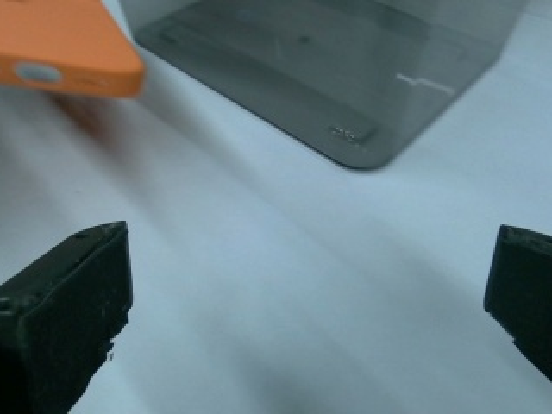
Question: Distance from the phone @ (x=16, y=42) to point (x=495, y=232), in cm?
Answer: about 21 centimeters

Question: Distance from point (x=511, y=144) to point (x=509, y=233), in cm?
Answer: about 15 centimeters

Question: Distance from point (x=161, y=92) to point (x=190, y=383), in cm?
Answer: about 18 centimeters

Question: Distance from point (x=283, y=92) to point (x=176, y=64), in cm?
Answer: about 8 centimeters

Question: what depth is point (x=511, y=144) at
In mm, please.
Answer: about 201 millimeters

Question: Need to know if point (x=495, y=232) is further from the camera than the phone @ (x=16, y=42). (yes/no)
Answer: yes

